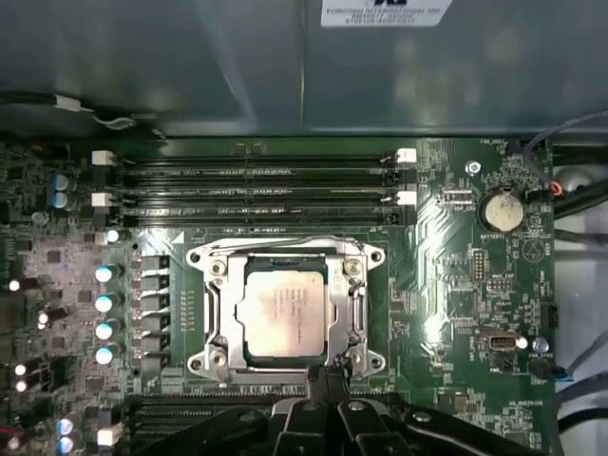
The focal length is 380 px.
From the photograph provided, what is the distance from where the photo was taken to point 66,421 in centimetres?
18.9

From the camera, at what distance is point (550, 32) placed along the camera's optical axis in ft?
0.331

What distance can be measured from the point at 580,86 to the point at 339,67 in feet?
0.307

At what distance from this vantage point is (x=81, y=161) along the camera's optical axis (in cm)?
19.8

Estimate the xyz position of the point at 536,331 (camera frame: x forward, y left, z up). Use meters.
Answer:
(0.200, -0.125, -0.053)

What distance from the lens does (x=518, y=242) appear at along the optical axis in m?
0.200

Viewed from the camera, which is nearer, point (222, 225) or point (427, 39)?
point (427, 39)

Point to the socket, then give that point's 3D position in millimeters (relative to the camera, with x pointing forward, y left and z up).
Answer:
[285, 308], at (190, 9, -38)

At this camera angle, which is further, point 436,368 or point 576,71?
point 436,368

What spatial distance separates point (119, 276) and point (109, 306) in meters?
0.016

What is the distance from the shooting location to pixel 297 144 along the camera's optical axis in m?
0.199

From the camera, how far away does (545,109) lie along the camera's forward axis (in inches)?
6.48

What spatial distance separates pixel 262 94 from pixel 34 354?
18.0 centimetres

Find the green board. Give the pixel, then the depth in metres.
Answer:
(466, 285), 0.200 metres

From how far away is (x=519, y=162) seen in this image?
7.89 inches

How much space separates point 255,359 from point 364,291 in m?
0.067

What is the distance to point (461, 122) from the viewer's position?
7.17 inches

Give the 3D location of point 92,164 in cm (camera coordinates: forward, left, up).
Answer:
(19.8, 11.1, 3.6)

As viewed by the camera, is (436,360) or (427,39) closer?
(427,39)
